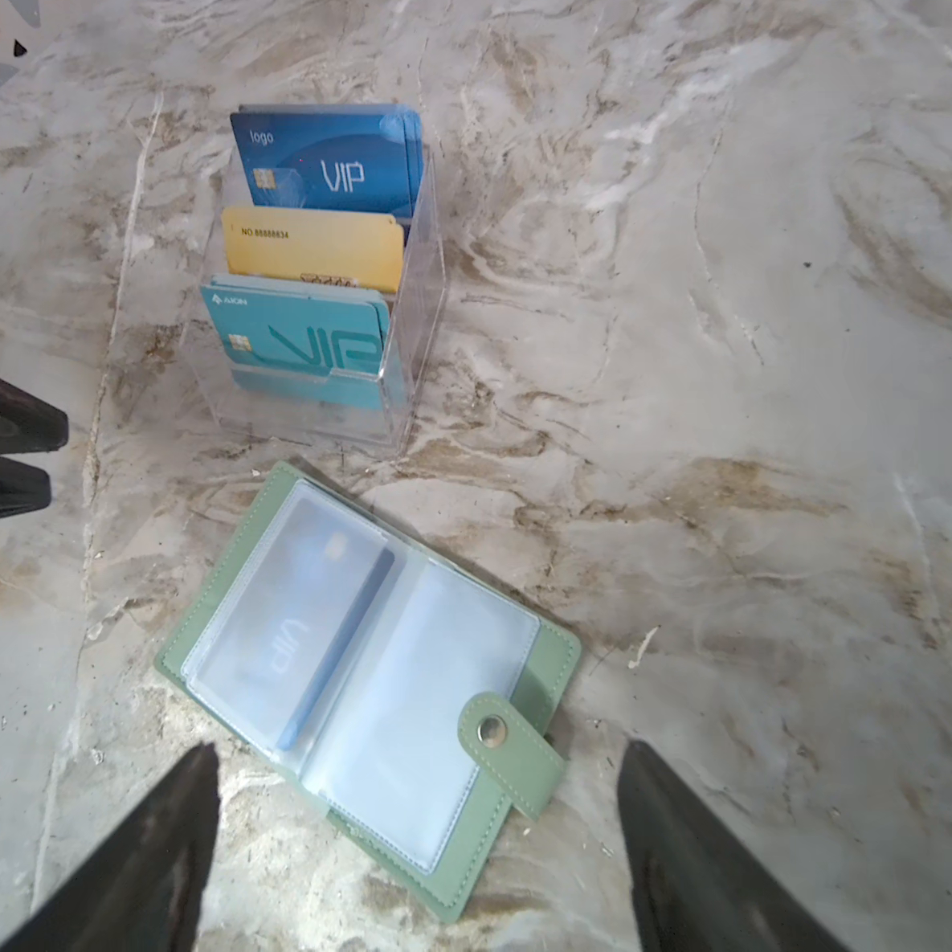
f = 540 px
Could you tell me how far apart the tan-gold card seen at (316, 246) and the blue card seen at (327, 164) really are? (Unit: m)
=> 0.037
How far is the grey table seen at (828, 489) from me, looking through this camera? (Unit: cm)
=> 21.4
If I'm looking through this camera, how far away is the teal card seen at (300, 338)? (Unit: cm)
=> 24.7
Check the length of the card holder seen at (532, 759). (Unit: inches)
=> 6.5
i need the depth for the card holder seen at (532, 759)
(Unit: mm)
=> 186
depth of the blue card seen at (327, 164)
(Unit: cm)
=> 24.7
